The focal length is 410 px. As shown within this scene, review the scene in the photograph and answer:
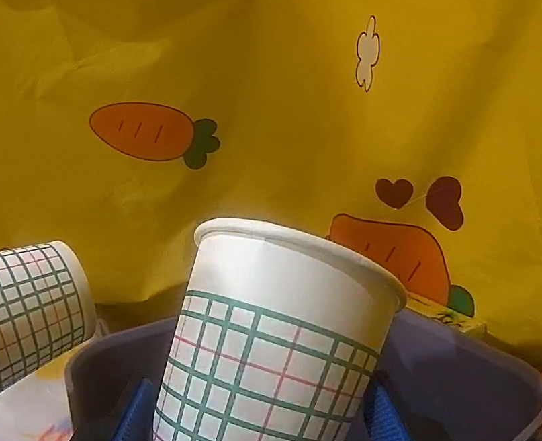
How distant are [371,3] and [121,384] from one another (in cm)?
38.3

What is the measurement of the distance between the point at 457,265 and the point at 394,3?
24.3 centimetres

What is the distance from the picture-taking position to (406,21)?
30.6cm

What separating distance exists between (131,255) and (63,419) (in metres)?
0.268

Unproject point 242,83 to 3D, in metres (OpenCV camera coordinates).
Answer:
(-0.036, -0.177, 0.515)

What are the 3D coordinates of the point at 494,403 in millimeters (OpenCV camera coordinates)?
(138, 105, 207)

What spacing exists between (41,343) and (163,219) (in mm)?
407

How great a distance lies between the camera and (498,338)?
328mm

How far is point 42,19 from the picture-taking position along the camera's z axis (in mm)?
435

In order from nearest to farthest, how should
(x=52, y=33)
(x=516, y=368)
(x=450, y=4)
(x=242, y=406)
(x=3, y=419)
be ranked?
(x=242, y=406) → (x=516, y=368) → (x=450, y=4) → (x=3, y=419) → (x=52, y=33)

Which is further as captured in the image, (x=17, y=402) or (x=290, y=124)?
(x=290, y=124)

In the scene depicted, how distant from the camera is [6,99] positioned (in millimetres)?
438

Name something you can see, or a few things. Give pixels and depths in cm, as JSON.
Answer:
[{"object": "purple trash bin", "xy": [516, 401], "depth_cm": 19.0}]

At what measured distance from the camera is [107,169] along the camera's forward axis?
509 millimetres

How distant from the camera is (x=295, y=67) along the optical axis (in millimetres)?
469

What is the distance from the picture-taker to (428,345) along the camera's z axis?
0.841 ft

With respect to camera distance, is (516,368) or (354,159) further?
(354,159)

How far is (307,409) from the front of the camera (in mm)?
86
